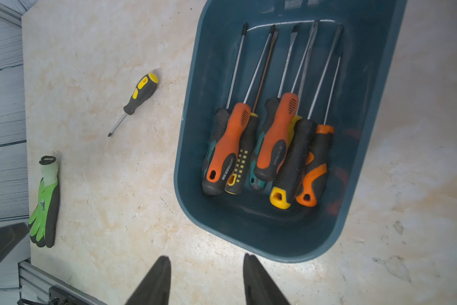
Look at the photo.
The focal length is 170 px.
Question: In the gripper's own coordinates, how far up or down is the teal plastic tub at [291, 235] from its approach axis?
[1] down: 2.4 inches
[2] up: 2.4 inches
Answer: 1

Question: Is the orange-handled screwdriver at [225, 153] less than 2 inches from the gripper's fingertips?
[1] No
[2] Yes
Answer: 1

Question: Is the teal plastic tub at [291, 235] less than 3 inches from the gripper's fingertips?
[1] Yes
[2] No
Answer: 2

